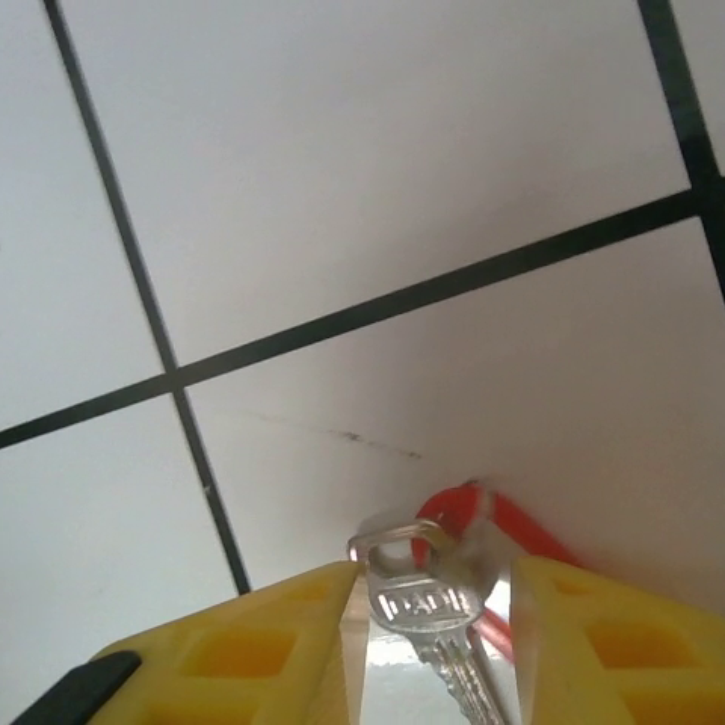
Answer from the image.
Ignoring sideways offset, the red tag seen at (524, 532) is ahead of the fingertips along the gripper's pointing direction by 0.3 inches.
The key seen at (422, 600) lies roughly 0.5 inches from the fingertips.
To reach the red tag seen at (524, 532), the hand has to go right.
